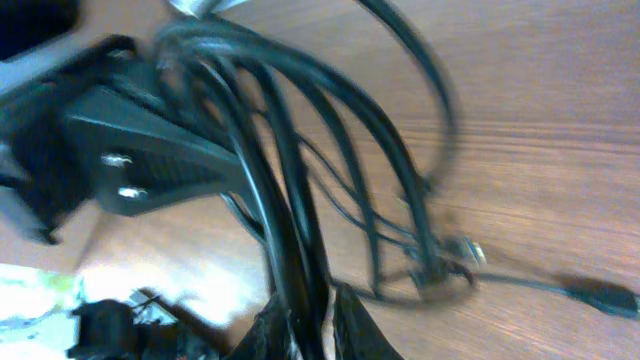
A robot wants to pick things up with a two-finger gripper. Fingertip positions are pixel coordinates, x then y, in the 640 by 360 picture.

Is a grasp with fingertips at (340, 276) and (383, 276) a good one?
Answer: No

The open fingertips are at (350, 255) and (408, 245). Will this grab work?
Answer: Yes

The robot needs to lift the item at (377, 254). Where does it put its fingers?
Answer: [[357, 252], [399, 245]]

